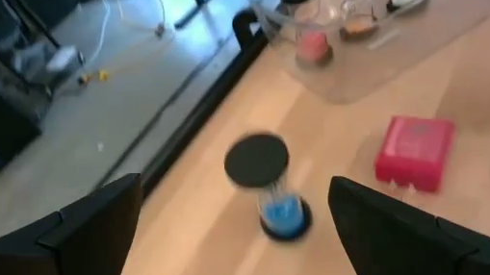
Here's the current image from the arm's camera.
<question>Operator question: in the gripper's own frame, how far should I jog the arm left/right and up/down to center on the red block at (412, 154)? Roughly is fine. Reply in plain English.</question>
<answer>The in-plane displacement from the gripper axis to the red block at (412, 154) amounts to 15 cm right and 4 cm down.</answer>
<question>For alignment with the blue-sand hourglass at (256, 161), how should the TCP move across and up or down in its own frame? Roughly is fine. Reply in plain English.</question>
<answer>To center the blue-sand hourglass at (256, 161) on the tool axis, the gripper moves 3 cm right and 4 cm down.</answer>
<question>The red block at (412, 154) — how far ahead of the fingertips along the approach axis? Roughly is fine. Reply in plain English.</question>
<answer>Something like 13 cm.</answer>
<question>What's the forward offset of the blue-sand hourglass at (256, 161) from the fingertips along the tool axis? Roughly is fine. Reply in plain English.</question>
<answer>Around 10 cm forward.</answer>
